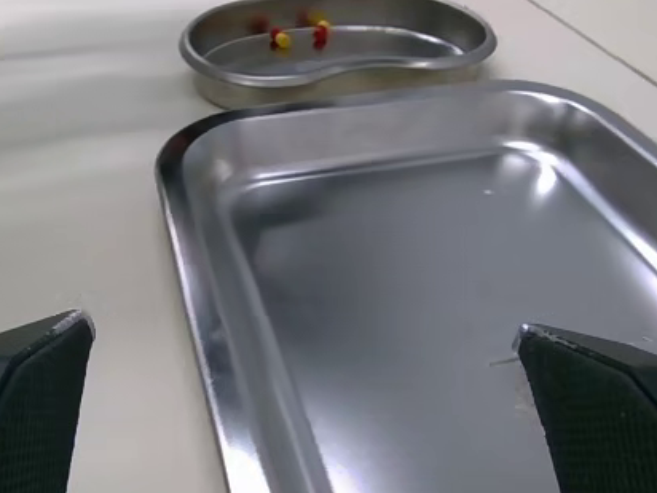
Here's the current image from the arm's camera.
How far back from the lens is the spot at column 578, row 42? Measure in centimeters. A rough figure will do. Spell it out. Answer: forty-two centimetres
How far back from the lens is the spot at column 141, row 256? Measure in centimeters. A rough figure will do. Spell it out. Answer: twenty-four centimetres
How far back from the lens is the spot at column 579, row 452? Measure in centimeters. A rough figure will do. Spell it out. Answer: nine centimetres
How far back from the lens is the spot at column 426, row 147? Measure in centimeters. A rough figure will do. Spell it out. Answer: thirty-one centimetres
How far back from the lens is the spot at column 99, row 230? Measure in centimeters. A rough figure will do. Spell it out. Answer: twenty-five centimetres
